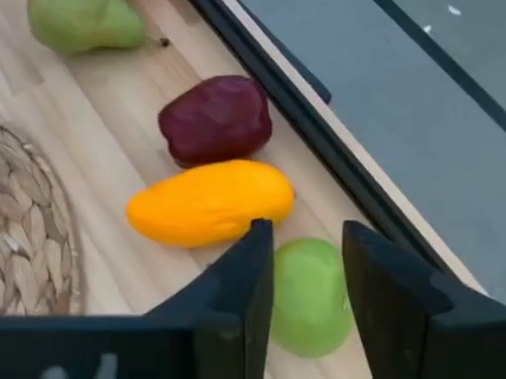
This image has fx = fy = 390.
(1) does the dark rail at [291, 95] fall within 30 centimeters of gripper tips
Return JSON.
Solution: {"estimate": true}
